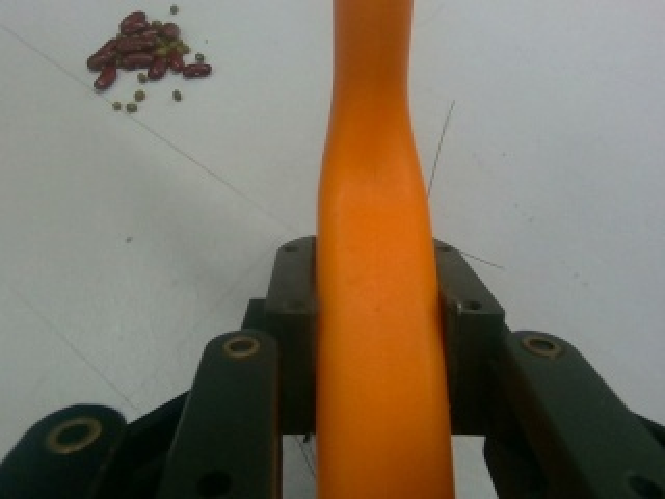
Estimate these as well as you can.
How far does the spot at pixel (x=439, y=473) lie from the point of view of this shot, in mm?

69 mm

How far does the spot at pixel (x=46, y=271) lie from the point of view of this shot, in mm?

183 mm

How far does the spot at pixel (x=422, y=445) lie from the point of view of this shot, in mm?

70 mm

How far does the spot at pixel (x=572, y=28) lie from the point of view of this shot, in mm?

265 mm

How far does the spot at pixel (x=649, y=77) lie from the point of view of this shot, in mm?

248 mm

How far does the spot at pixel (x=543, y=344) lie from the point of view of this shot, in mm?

74 mm

